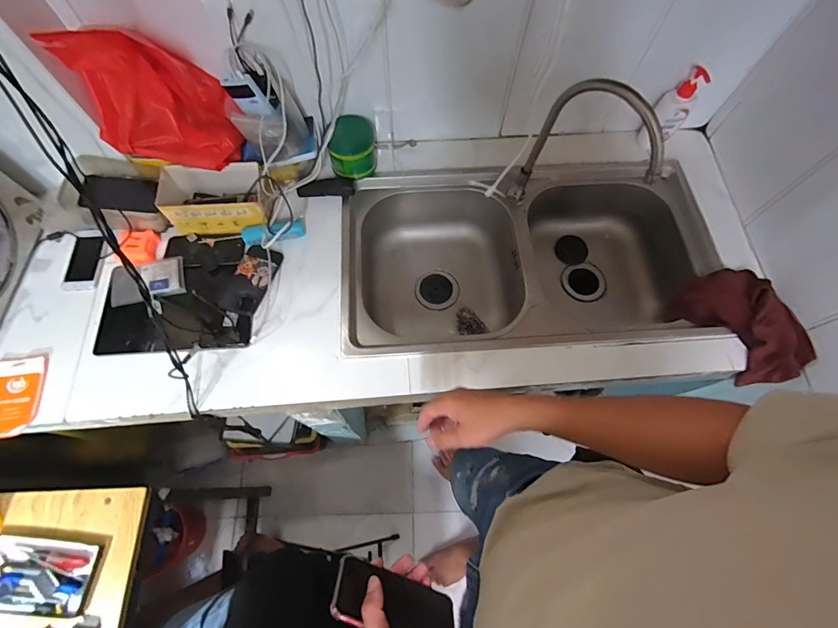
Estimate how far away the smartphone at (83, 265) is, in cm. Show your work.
Edges: (93, 233), (76, 291)
Actual size across the line of sight ≈ 12.2 cm
Size in pixels = sqrt((93 - 76)^2 + (291 - 233)^2) = 60 px
Focal length ≈ 400 px
Depth = focal length * actual size / size in pixels = 400 * 12.2 / 60 = 81.3 cm
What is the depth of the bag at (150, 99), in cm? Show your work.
Edges: (30, 36), (242, 151)
Actual size across the line of sight ≈ 40.4 cm
Size in pixels = sqrt((242 - 30)^2 + (151 - 36)^2) = 241 px
Depth = focal length * actual size / size in pixels = 400 * 40.4 / 241 = 67.1 cm
